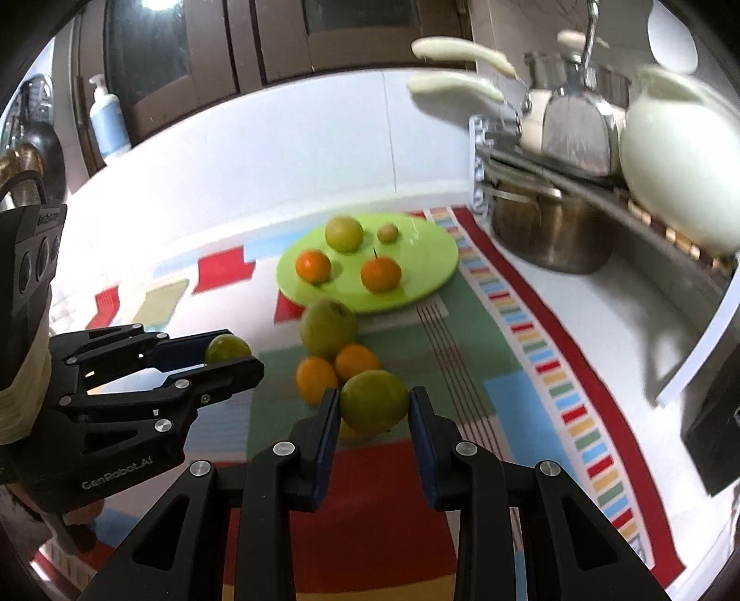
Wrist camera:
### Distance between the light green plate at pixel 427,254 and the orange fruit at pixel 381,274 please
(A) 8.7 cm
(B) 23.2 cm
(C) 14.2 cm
A

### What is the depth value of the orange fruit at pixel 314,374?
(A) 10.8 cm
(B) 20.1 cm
B

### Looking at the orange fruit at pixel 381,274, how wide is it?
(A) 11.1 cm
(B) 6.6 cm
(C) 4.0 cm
C

